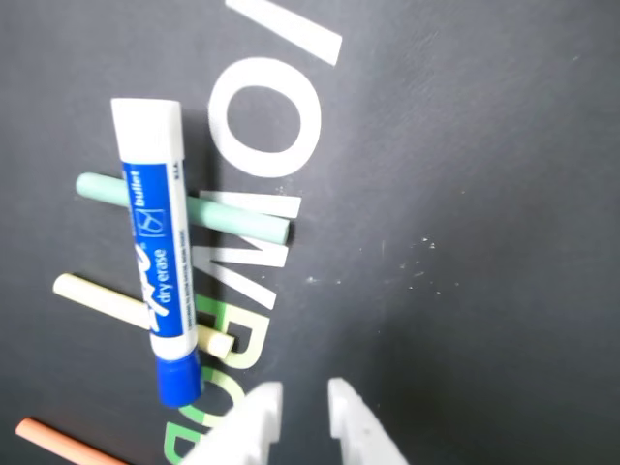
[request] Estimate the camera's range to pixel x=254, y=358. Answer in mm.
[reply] 152
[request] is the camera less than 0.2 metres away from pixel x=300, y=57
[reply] yes
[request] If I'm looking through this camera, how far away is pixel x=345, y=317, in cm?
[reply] 13.7
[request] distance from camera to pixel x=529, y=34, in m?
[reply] 0.095
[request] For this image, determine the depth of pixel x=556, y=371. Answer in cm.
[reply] 13.0
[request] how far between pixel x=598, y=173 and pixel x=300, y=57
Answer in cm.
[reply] 10.0
